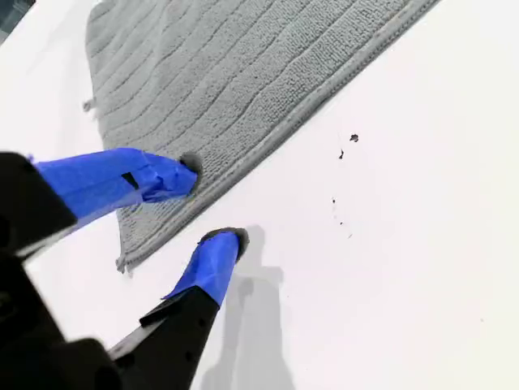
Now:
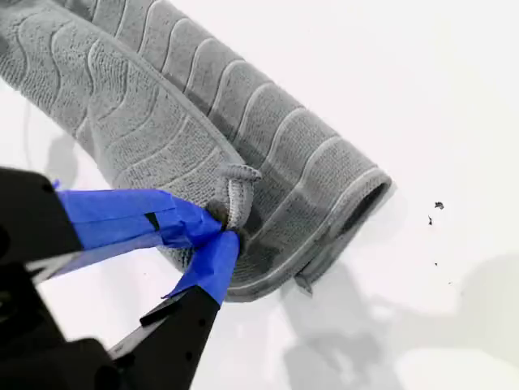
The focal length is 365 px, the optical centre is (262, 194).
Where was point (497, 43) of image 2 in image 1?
out of view
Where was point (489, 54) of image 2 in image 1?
out of view
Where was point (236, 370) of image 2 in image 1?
[101, 305]
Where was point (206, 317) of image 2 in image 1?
on the gripper
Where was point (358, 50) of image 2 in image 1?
out of view
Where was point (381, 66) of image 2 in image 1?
out of view
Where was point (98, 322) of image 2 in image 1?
hidden
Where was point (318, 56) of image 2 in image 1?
out of view
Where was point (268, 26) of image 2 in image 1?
out of view
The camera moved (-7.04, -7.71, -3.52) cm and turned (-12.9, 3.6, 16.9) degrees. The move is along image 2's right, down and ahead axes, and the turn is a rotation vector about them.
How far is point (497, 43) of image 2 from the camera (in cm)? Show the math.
Match in image 1: out of view, so can't triangulate
Estimated depth ~ 15.6 cm
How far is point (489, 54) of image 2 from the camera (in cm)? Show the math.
Match in image 1: out of view, so can't triangulate
Estimated depth ~ 15.8 cm
